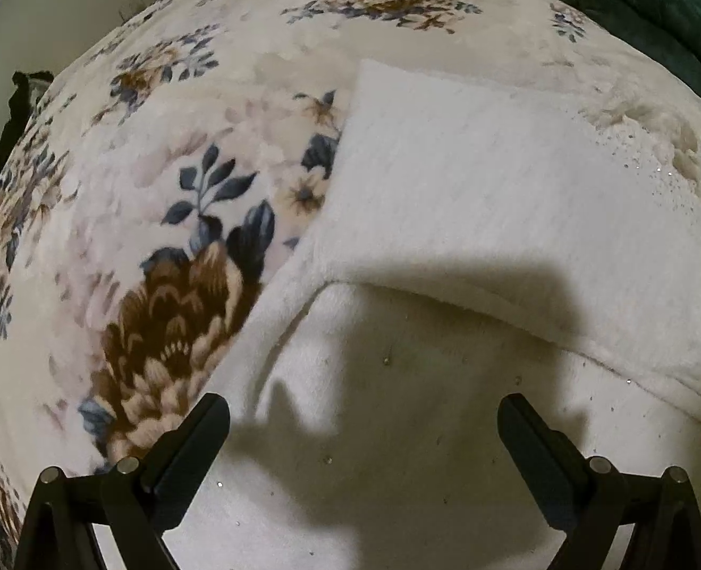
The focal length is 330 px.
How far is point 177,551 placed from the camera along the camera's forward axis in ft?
0.354

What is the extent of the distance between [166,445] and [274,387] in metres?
0.072

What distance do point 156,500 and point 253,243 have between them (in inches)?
5.46

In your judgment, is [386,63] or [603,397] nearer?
[603,397]

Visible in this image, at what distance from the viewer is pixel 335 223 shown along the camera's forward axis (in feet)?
0.542

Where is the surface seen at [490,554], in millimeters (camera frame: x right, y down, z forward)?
(64, 125, 103)

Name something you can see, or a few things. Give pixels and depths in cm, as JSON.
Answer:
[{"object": "floral blanket", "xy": [157, 237], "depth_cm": 18.3}]

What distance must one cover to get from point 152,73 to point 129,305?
0.304m

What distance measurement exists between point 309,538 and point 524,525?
10.1cm

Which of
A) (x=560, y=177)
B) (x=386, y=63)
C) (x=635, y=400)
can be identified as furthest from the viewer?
(x=386, y=63)

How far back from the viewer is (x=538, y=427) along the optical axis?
0.075 metres

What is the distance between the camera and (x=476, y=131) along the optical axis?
0.184m

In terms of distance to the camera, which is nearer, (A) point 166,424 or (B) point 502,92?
(A) point 166,424

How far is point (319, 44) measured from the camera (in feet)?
0.816

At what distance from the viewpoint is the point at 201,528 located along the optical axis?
0.114m

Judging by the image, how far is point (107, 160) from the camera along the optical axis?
0.739ft

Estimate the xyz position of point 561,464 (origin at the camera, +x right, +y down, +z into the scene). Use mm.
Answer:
(52, 44, 60)

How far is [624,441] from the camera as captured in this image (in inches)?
4.28
